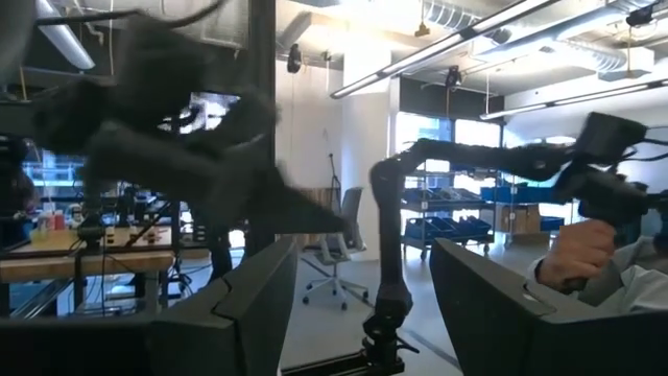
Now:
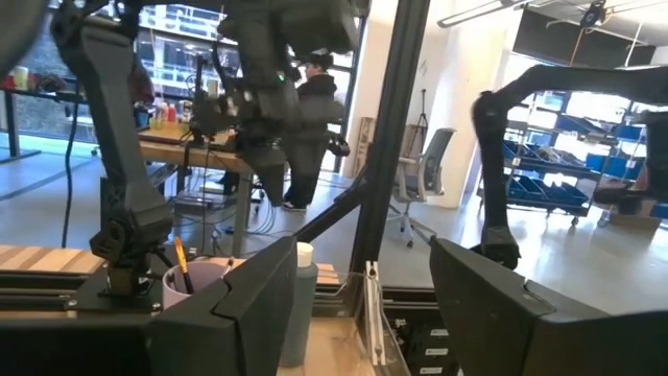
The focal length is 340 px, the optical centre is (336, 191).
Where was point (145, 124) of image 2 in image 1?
[27, 238]
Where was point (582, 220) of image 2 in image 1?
[492, 246]
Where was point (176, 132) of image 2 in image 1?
[66, 240]
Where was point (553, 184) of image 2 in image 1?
[461, 219]
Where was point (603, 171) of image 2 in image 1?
[496, 200]
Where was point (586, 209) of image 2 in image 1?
[491, 236]
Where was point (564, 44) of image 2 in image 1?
[437, 101]
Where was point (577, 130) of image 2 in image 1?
[466, 169]
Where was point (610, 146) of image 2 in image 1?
[494, 178]
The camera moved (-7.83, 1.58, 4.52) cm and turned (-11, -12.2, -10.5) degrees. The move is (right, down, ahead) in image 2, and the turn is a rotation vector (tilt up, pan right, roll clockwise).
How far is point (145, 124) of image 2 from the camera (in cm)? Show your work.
Same point in image 1: (27, 238)
Lens distortion: small
Corrected for the turn = (27, 238) rotated by (11, 12.2, 10.5) degrees = (140, 127)
Parallax in x = 140 - 145 = -5 px, too small to triangulate
Depth by eye ≈ 205.6 cm
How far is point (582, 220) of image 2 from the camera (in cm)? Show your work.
Same point in image 1: (492, 246)
Lens distortion: small
Corrected for the turn = (492, 246) rotated by (11, 12.2, 10.5) degrees = (577, 221)
Parallax in x = 577 - 582 = -5 px, too small to triangulate
Depth by eye ≈ 484.9 cm
